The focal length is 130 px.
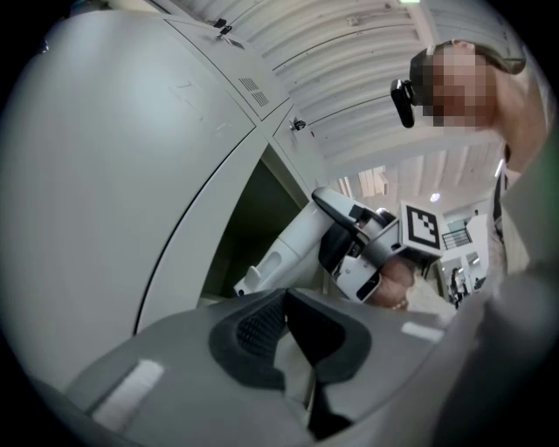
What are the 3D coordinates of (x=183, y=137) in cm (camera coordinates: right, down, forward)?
(-7.2, -6.5, 7.4)

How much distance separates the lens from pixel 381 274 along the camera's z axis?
0.132 metres

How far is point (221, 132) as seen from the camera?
0.105m

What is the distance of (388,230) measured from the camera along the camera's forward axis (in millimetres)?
124

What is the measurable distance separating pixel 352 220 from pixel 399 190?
4911mm

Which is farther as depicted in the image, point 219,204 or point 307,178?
point 307,178

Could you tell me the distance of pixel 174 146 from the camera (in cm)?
6.8

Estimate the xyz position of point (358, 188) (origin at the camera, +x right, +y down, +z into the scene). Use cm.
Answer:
(276.8, -130.2, 422.7)

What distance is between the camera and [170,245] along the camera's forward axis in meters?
0.061

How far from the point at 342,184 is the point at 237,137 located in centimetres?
487.3

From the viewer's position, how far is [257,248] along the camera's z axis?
18.62 inches

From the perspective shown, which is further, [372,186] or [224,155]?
[372,186]

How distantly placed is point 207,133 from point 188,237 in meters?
0.090

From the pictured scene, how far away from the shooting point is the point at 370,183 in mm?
4010

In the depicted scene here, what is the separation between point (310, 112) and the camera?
1.172m

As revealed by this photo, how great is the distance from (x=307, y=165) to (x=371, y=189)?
16.421 feet

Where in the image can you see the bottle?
(279, 254)

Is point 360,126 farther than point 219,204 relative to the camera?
Yes
